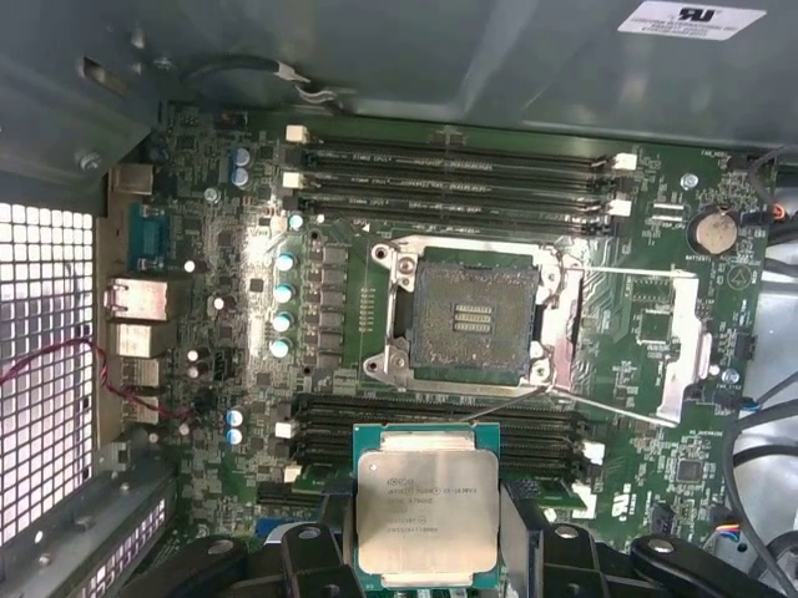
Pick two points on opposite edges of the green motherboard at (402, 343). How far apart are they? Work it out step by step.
True size ≈ 28.7 cm
Opposite edges: (180, 329), (745, 366)
Size in pixels = √((745 − 180)² + (366 − 329)²) = 566 px
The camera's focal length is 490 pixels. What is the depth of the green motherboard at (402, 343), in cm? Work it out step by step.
Distance from the camera = focal length × true size / size in pixels = 490 × 28.7 / 566 = 24.8 cm
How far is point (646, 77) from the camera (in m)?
0.164
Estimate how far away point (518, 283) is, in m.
0.240
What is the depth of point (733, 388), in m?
0.252
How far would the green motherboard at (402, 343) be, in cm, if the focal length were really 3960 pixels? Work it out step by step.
Distance from the camera = focal length × true size / size in pixels = 3960 × 28.7 / 566 = 200.8 cm
